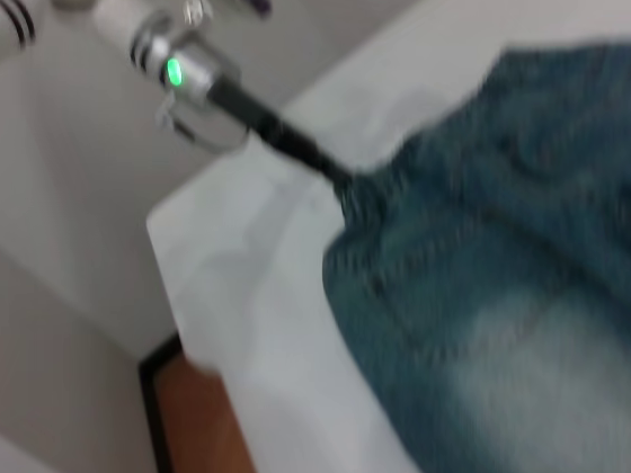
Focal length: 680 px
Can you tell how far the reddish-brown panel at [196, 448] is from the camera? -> Maybe 1.68 m.
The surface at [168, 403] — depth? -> Estimated at 1.88 m.
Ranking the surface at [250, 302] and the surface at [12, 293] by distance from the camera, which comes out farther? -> That would be the surface at [12, 293].
